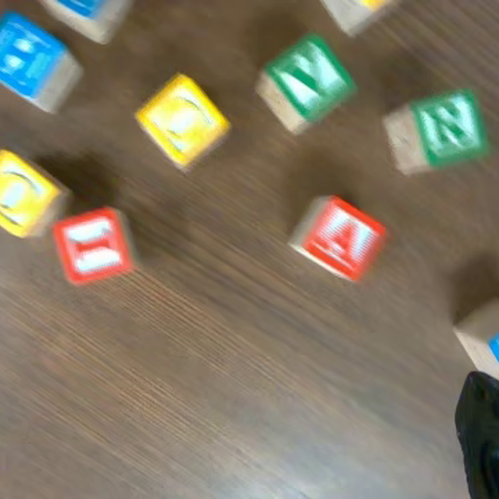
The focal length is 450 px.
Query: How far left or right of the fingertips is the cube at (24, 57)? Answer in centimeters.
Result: 8.5 cm to the left.
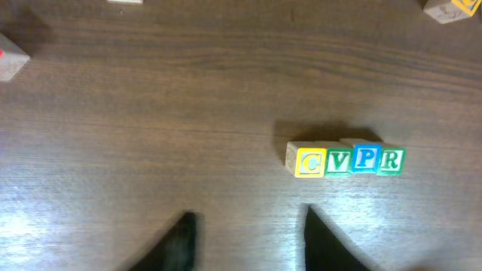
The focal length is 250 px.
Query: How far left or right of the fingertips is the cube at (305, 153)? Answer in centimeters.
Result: 6.2 cm to the right.
